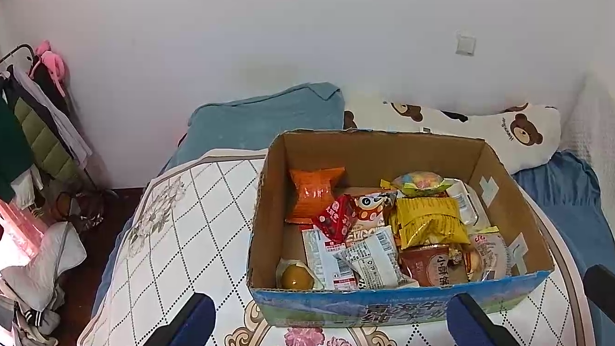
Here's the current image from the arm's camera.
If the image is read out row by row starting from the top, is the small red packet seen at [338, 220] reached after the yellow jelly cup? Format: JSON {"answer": "no"}
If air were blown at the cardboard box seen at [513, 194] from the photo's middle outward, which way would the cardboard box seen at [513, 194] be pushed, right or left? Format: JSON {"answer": "right"}
